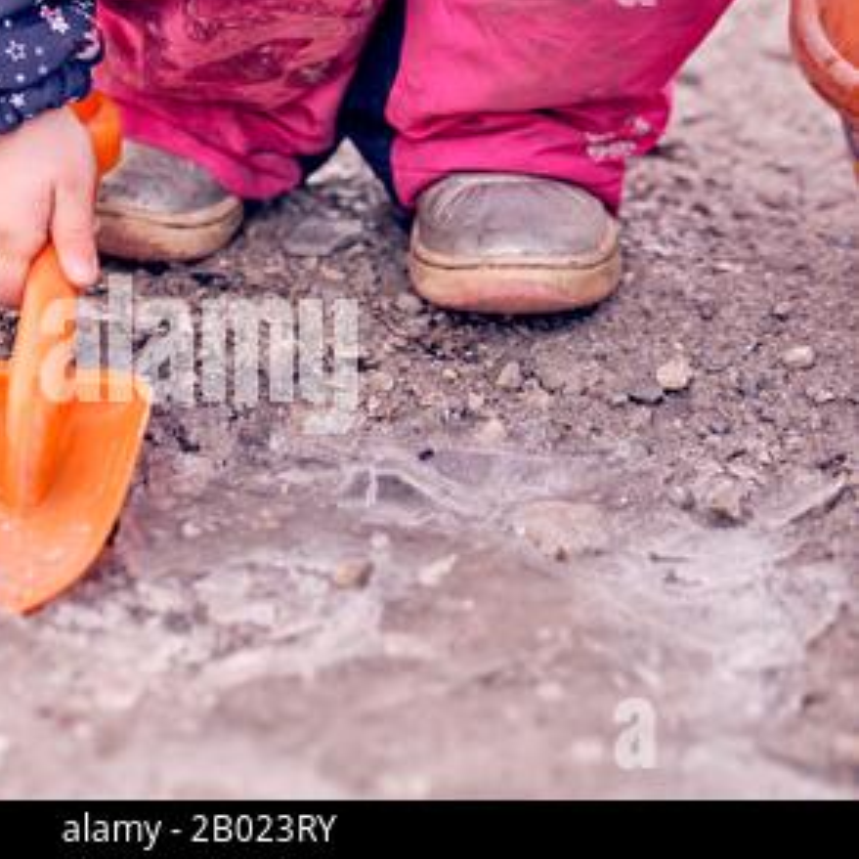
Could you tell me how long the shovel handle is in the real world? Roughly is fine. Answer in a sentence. Based on the photo, the length of the shovel handle is estimated at 15 centimetres.
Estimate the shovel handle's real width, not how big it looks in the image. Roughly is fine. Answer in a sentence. The true width of the shovel handle is 2 centimetres.
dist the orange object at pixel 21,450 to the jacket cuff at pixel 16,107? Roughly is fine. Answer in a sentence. The distance of the orange object at pixel 21,450 from the jacket cuff at pixel 16,107 is about 14 centimetres.
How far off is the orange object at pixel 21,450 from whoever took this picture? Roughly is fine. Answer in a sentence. The depth of the orange object at pixel 21,450 is 89 centimetres.
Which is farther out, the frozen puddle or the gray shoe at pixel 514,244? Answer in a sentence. Of the frozen puddle and the gray shoe at pixel 514,244, the one sitting further away is the gray shoe.
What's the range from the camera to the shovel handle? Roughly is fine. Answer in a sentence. The estimated depth of the shovel handle from the camera is 91 centimetres.
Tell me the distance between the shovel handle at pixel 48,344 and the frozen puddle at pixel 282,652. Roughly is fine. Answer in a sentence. Between the shovel handle at pixel 48,344 and the frozen puddle at pixel 282,652, the distance is 15 centimetres.
